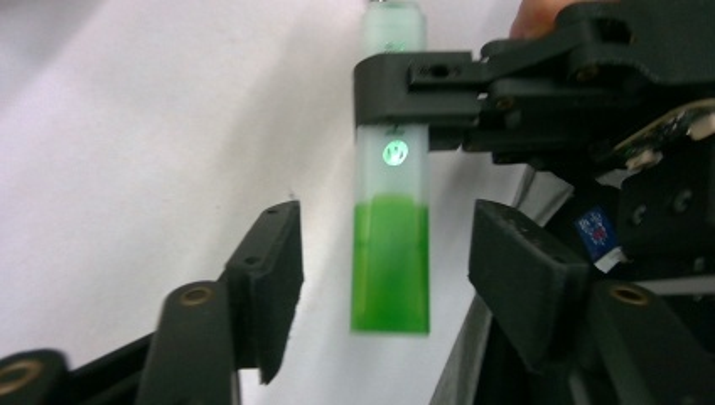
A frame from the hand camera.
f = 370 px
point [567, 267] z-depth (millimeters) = 67
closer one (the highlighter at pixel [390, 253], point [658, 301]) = point [658, 301]
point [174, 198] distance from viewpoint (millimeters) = 178
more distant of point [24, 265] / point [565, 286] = point [24, 265]
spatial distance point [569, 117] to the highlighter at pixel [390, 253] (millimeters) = 84
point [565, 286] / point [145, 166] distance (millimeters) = 183
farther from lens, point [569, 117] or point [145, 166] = point [145, 166]
